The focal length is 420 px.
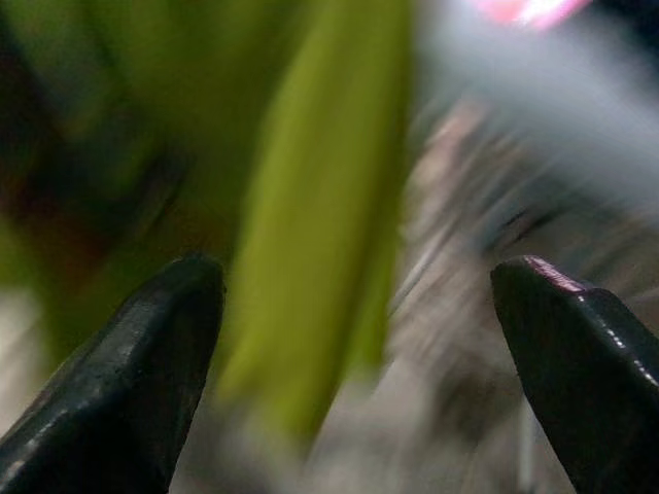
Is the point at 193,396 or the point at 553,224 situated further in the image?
the point at 553,224

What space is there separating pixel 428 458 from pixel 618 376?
91.3 centimetres

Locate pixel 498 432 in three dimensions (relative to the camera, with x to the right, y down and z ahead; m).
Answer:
(0.376, 0.420, 0.915)

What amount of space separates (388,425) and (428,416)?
0.10m

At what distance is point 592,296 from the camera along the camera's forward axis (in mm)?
73

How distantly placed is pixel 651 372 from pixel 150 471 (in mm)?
76

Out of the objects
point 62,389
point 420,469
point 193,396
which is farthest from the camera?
point 420,469

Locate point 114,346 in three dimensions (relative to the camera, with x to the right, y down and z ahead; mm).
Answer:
(-32, 15, 61)

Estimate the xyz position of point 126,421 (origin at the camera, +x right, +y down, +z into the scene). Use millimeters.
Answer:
(-28, 25, 58)

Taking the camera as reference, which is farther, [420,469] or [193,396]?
[420,469]

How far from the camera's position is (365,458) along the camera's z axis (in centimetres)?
83.5

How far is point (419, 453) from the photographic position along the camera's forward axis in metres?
0.86

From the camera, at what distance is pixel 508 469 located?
87.2 centimetres

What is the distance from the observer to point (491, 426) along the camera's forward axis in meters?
0.92

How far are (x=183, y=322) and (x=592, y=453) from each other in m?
0.07

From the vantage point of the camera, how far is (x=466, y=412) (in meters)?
0.93

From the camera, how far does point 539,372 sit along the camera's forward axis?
8.3 cm

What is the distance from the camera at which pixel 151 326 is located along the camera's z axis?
6.6cm

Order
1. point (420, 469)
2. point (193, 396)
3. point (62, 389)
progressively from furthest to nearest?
1. point (420, 469)
2. point (193, 396)
3. point (62, 389)

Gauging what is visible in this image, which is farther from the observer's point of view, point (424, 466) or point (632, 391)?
point (424, 466)

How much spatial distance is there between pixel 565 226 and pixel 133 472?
92.9 centimetres

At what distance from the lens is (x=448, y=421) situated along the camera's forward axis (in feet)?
2.97

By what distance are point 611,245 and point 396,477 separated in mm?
635
